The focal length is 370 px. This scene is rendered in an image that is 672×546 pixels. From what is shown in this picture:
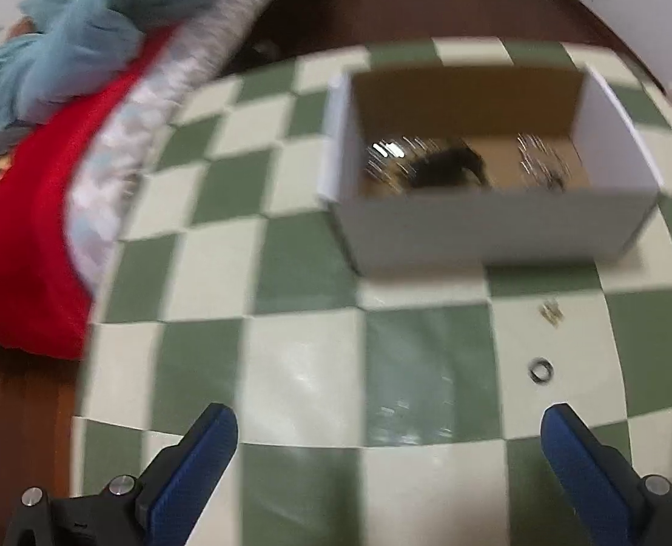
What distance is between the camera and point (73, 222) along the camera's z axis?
338mm

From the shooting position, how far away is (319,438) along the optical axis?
19.0 cm

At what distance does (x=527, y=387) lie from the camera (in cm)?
17.4

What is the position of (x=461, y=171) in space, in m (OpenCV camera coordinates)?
(0.082, -0.069, 0.232)

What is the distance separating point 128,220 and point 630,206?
0.397 meters

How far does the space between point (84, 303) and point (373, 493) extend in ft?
1.319

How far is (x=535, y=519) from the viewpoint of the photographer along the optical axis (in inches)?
5.48

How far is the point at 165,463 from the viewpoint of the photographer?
0.251ft

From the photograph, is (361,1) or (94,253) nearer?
(94,253)

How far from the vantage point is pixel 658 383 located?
5.87 inches

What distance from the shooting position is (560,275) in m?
0.198

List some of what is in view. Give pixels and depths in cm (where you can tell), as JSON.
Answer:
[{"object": "red cover", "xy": [2, 224]}, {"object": "small dark ring", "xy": [540, 369]}, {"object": "table", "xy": [299, 359], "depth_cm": 21.5}, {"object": "blue-grey quilt", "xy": [76, 30]}, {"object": "white cardboard box", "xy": [497, 227], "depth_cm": 17.9}]

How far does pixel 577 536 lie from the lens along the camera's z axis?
0.415 ft

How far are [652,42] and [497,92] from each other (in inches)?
47.44

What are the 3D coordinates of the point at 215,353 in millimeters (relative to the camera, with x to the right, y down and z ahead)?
(-80, 51, 231)

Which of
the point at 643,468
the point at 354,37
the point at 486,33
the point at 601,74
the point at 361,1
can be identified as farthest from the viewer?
the point at 361,1

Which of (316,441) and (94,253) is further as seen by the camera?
(94,253)

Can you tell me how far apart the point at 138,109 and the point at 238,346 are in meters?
0.393
